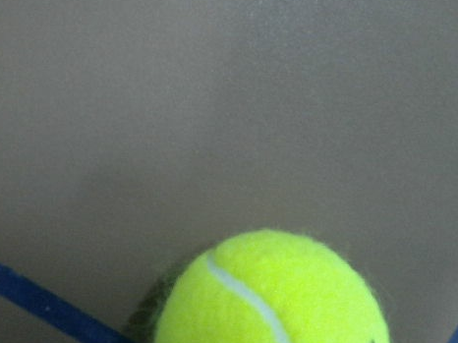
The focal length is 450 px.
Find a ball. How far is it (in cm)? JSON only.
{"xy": [269, 301], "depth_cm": 11.2}
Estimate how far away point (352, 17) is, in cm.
16.6
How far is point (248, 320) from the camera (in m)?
0.11
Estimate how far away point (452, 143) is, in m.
0.17
